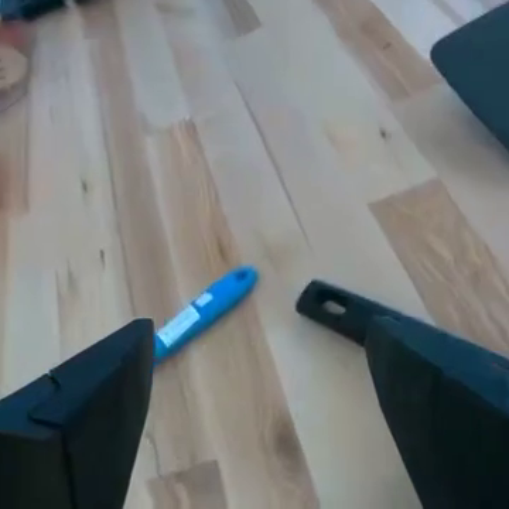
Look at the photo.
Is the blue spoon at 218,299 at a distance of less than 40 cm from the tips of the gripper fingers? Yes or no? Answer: yes
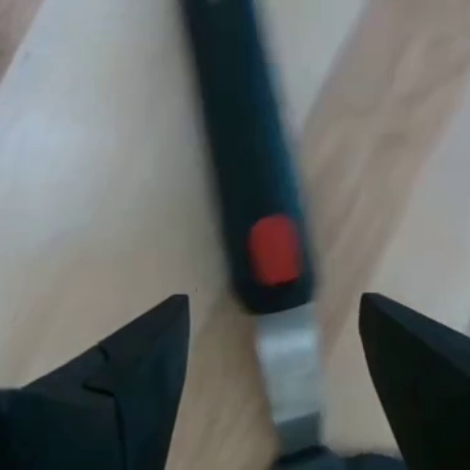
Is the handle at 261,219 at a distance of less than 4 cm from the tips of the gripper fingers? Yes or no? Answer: yes
